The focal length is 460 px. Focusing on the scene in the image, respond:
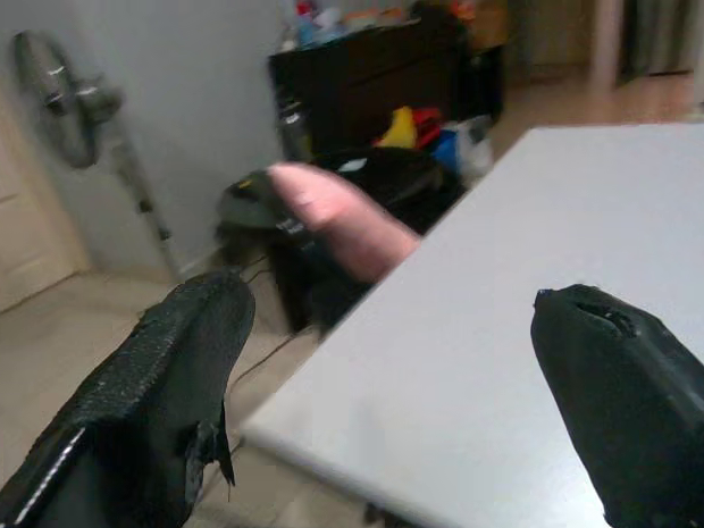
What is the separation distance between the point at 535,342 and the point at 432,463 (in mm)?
186

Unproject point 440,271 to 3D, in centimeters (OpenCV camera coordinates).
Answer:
(8.3, 0.8, 43.7)

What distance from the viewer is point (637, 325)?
7.3 centimetres

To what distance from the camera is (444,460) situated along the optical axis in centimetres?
26.1

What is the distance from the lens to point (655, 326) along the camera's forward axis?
72 millimetres

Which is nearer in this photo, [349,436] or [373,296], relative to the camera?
[349,436]

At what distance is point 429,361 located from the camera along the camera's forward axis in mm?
333

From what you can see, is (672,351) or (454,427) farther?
(454,427)

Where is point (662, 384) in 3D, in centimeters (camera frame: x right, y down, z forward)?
(4.4, 1.7, 6.4)

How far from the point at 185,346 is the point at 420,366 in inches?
10.99

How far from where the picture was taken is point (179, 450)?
0.068 metres

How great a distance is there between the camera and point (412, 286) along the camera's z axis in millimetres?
425

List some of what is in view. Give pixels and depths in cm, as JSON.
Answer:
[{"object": "standing fan", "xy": [70, 101], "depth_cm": 125.8}, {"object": "pink cushion", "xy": [343, 220], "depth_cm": 81.0}]

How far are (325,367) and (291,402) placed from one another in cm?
3.9

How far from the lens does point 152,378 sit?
62mm

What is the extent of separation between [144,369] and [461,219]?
49.2 cm

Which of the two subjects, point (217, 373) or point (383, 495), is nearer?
point (217, 373)

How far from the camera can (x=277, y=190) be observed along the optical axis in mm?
862
